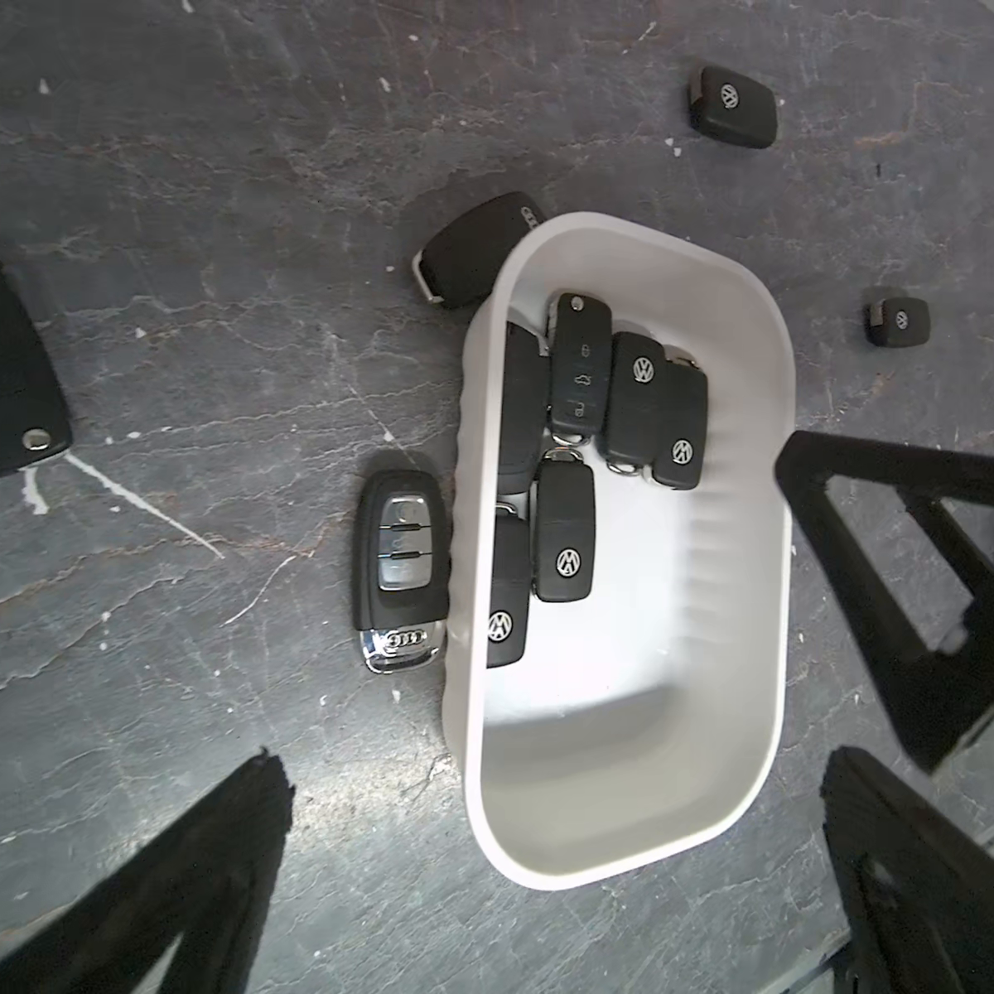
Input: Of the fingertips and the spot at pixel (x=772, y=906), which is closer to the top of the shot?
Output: The fingertips are closer to the top edge than the spot at pixel (x=772, y=906).
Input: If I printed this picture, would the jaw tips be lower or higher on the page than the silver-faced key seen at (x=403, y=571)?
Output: The jaw tips are lower in the picture.
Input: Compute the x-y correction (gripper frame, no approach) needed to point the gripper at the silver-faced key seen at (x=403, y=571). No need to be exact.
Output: Go 6 centimeters to the left and 5 centimeters down.
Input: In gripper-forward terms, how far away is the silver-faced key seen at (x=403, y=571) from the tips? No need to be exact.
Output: About 13 centimeters, forward only.
